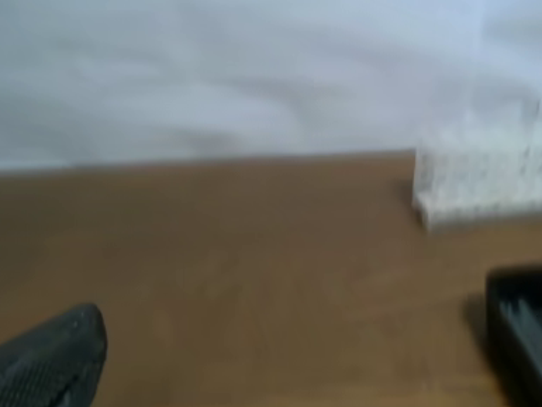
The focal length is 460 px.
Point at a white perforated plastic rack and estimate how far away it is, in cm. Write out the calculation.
Location: (494, 171)
Edge pixels: (499, 126), (509, 214)
Size in the image = √((509 - 499)² + (214 - 126)²) = 89 px
Actual size ≈ 9.8 cm
Distance from the camera = focal length × actual size / size in the image = 460 × 9.8 / 89 = 50.7 cm
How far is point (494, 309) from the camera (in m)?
0.332
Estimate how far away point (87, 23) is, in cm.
54.6
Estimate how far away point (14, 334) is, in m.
0.354
